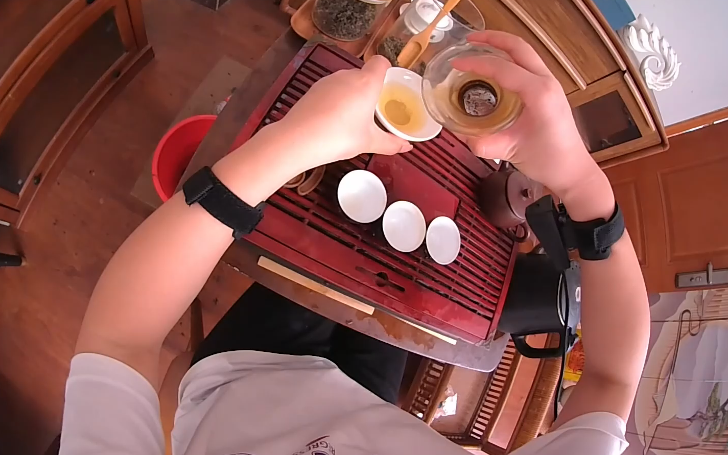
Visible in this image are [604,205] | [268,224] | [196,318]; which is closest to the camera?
[604,205]

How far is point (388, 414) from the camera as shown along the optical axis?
351 mm

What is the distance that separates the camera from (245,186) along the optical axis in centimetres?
20.3

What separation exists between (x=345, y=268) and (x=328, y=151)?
0.487ft

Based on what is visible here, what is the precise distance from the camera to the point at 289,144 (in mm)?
209

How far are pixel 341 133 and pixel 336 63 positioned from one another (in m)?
0.199

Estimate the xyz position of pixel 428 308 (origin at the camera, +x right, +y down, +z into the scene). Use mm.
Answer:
(81, 101, 379)

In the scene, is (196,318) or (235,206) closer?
(235,206)

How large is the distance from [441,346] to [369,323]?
0.430 feet

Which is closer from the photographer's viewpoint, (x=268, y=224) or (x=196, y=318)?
(x=268, y=224)

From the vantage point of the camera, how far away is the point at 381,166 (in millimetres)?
374

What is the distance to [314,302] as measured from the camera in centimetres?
37.1

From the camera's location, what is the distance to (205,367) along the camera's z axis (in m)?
0.387

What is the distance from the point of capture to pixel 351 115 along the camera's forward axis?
23.1 cm

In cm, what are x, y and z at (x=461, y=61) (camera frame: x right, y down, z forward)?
(8.0, -13.1, 21.6)

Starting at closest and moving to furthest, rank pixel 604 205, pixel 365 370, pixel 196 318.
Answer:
pixel 604 205 → pixel 365 370 → pixel 196 318

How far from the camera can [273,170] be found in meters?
0.209

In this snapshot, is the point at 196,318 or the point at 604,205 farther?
the point at 196,318

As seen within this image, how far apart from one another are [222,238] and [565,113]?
26.9 cm

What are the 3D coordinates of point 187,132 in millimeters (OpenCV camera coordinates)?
(-365, -200, 558)

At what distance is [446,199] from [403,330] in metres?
0.188

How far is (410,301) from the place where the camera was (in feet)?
1.209

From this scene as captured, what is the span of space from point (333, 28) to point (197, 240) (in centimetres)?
37.4
